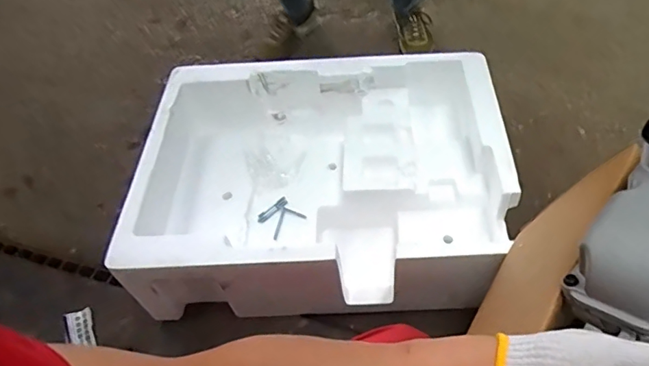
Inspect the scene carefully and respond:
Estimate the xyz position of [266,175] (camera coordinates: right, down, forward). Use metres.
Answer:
(-0.121, -0.015, 1.068)

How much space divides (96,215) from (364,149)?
65.2 cm

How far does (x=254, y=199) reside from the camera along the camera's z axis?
1048 mm

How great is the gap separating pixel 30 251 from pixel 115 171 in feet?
0.99

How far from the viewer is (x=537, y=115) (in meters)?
1.29

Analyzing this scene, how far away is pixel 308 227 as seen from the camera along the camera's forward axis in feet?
3.34

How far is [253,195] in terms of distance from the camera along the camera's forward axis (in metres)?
1.06

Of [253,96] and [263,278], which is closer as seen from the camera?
[263,278]

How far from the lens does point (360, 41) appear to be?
5.881 ft

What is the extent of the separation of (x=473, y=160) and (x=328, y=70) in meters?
0.41

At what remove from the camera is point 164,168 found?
41.77 inches

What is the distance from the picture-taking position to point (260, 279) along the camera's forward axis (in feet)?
2.89

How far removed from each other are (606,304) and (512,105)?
3.261 feet

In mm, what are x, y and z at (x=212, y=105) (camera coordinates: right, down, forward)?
(-250, -173, 1151)

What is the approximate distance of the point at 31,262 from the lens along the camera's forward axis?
1.21 meters

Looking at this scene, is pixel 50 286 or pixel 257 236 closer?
pixel 257 236

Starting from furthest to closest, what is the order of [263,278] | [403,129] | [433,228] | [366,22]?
[366,22] > [403,129] > [433,228] > [263,278]

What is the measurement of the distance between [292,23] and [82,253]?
0.89 meters

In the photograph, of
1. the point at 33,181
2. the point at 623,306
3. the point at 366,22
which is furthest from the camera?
the point at 366,22

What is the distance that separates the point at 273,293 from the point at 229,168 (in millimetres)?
321

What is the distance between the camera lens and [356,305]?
95.9 cm

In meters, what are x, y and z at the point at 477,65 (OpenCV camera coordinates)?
(0.347, -0.266, 1.101)

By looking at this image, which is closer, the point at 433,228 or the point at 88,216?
the point at 433,228
